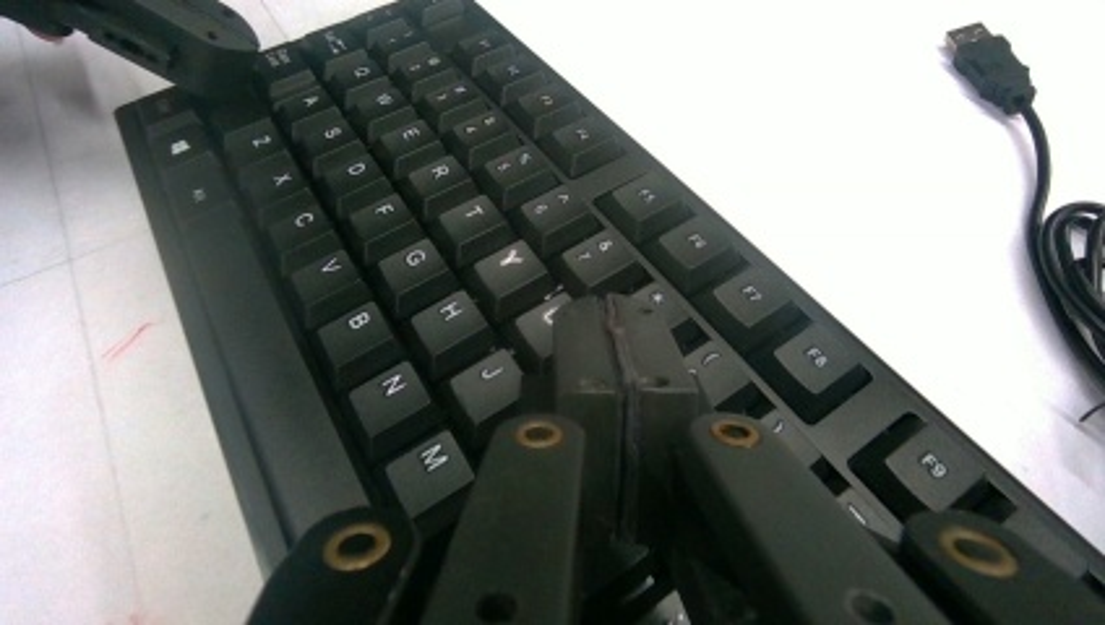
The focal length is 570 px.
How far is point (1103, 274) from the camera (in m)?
0.15
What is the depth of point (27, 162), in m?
0.19
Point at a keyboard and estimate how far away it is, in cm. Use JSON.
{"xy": [407, 199], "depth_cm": 15.5}
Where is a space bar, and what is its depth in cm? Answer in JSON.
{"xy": [308, 472], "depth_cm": 11.2}
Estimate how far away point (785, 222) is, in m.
0.17
